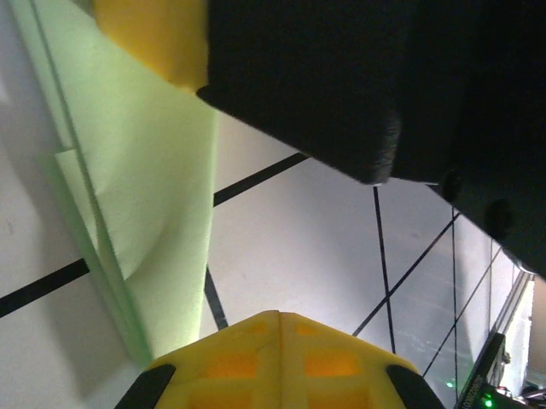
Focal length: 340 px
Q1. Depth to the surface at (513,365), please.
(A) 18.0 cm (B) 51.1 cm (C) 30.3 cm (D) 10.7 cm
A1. B

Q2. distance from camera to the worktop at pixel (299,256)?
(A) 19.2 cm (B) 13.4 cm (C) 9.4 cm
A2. B

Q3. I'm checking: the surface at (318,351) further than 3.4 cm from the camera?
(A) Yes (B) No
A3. A

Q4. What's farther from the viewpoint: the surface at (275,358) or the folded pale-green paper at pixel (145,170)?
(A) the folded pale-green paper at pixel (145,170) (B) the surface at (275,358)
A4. A

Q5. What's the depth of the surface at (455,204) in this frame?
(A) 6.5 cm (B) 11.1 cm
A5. A

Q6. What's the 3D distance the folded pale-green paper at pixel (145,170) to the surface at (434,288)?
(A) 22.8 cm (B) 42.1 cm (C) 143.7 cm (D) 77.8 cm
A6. A

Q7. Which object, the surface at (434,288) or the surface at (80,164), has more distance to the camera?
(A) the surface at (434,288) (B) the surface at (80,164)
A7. A

